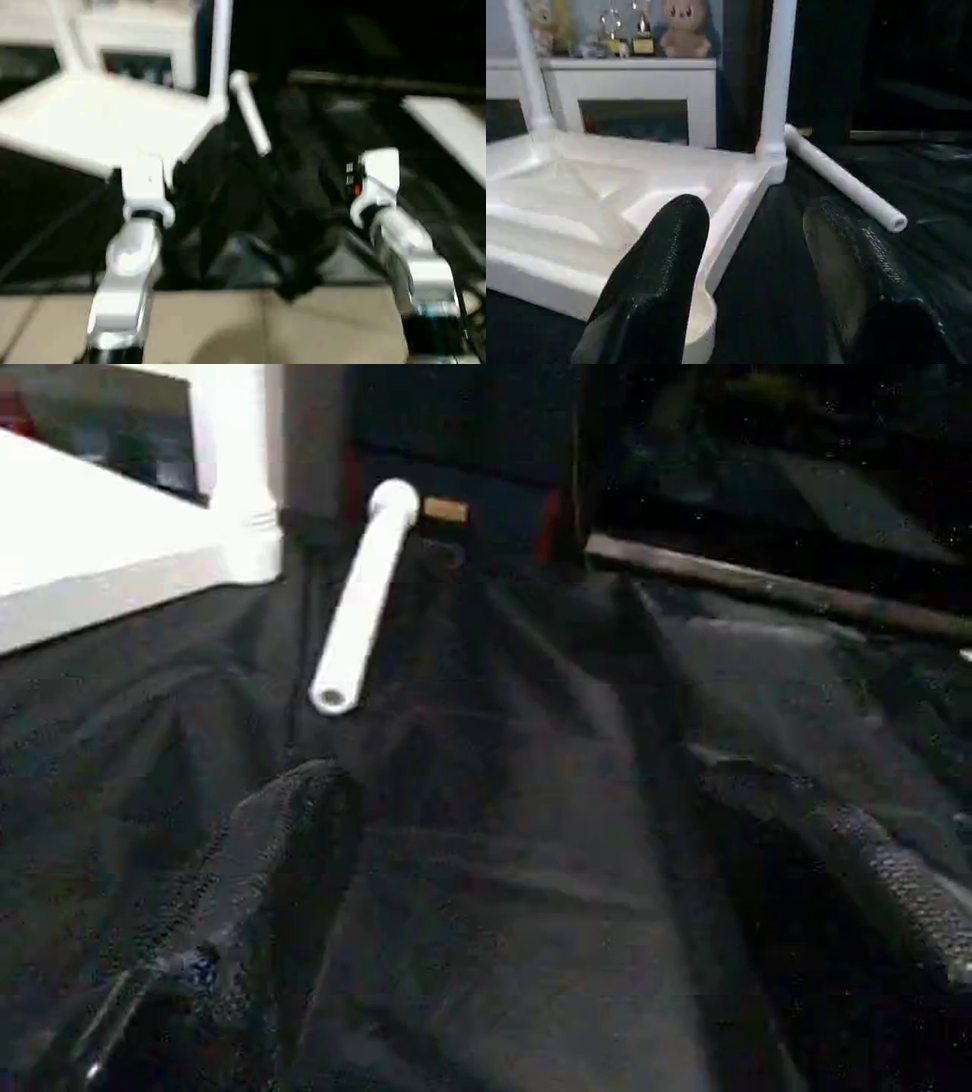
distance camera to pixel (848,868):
3 inches
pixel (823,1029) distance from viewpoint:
3 inches
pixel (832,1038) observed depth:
3 inches
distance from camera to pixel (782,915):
3 inches
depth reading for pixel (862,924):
3 inches
